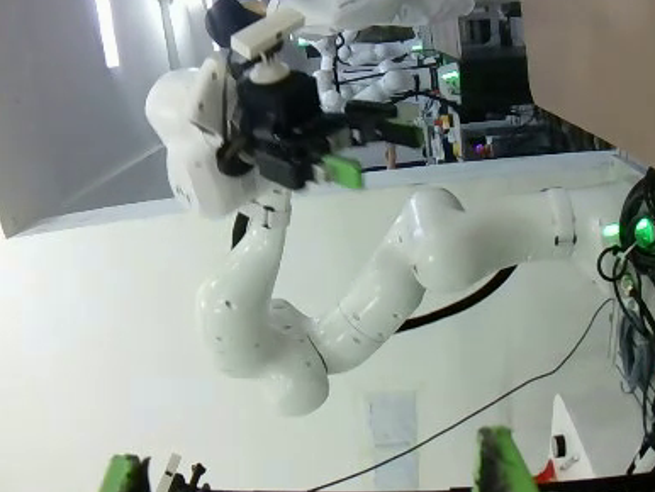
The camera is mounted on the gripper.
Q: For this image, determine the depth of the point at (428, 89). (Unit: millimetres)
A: 2885
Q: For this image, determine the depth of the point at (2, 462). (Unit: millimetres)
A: 2291
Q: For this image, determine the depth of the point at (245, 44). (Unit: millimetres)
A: 560
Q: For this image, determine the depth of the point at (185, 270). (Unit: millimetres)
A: 1994
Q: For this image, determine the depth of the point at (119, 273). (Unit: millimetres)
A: 2002
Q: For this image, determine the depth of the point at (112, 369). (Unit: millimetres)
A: 2120
